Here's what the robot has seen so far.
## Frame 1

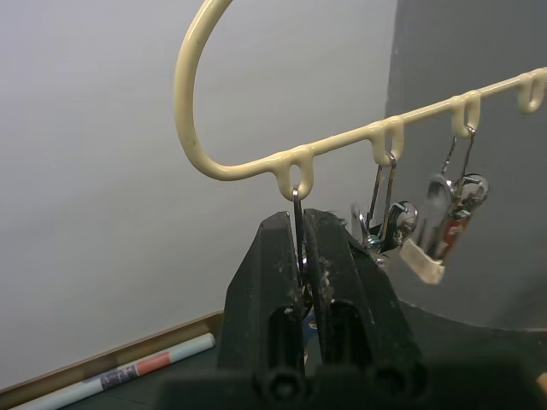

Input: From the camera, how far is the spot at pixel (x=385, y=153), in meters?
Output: The depth is 0.123 meters.
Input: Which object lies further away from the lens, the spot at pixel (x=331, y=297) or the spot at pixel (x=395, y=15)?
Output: The spot at pixel (x=395, y=15) is more distant.
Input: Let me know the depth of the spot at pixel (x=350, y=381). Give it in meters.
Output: Its depth is about 0.050 meters.
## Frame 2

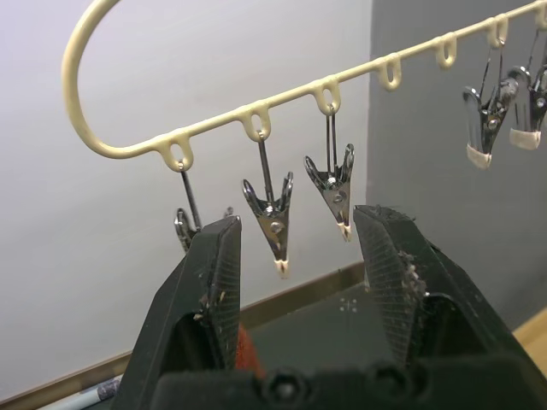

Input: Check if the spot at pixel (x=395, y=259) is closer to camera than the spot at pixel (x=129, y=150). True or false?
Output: True
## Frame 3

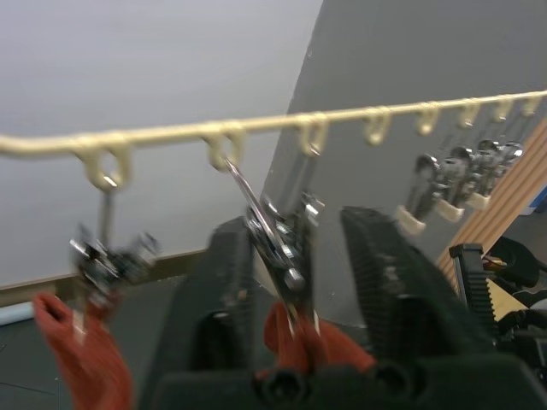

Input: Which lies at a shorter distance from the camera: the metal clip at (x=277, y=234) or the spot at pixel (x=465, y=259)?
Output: The metal clip at (x=277, y=234).
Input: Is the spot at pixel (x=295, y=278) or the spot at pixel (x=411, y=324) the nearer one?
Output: That's the spot at pixel (x=411, y=324).
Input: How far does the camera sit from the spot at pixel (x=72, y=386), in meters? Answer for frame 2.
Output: I'd estimate 0.949 meters.
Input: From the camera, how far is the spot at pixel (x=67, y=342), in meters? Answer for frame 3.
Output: 0.136 meters.
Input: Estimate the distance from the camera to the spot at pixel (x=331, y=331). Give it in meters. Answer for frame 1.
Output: About 0.065 meters.
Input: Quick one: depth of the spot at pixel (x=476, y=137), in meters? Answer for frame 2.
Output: Looks like 0.219 meters.
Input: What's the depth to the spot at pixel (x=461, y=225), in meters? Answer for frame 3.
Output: I'd say 0.464 meters.
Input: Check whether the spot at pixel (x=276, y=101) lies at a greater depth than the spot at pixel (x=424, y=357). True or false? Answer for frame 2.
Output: True
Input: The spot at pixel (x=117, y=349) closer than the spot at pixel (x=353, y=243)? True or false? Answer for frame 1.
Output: False
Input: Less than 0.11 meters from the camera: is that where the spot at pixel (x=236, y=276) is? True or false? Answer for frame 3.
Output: True
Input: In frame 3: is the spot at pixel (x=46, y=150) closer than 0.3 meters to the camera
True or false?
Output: True
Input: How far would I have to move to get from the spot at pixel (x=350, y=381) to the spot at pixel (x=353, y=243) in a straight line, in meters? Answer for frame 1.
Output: Best guess: 0.036 meters.
